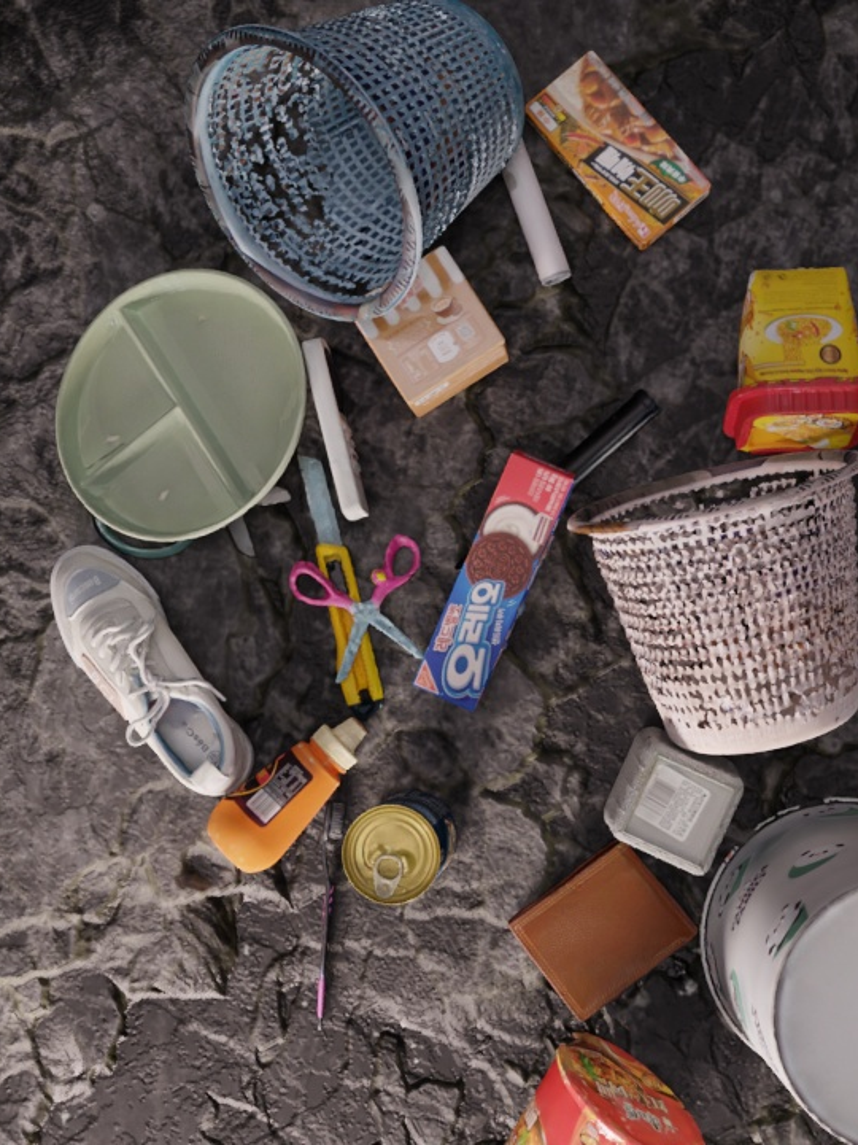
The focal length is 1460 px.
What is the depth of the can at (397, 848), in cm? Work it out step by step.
Edges: (399, 793), (399, 905)
Actual span parallel to the image plane ≈ 8.8 cm
Apparent span = 905 − 793 = 112 px
Distance = focal length × actual span / apparent span = 1460 × 8.8 / 112 = 114.7 cm
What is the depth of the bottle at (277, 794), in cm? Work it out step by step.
Edges: (215, 846), (366, 730)
Actual span parallel to the image plane ≈ 15.5 cm
Apparent span = √((366 − 215)² + (846 − 730)²) = 190 px
Distance = focal length × actual span / apparent span = 1460 × 15.5 / 190 = 119.1 cm
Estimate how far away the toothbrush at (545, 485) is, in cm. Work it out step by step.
Edges: (647, 391), (501, 588)
Actual span parallel to the image plane ≈ 20.1 cm
Apparent span = √((647 − 501)² + (588 − 391)²) = 245 px
Distance = focal length × actual span / apparent span = 1460 × 20.1 / 245 = 119.8 cm
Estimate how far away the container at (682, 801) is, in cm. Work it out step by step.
Edges: (617, 774), (730, 825)
Actual span parallel to the image plane ≈ 9.6 cm
Apparent span = √((730 − 617)² + (825 − 774)²) = 124 px
Distance = focal length × actual span / apparent span = 1460 × 9.6 / 124 = 113.0 cm
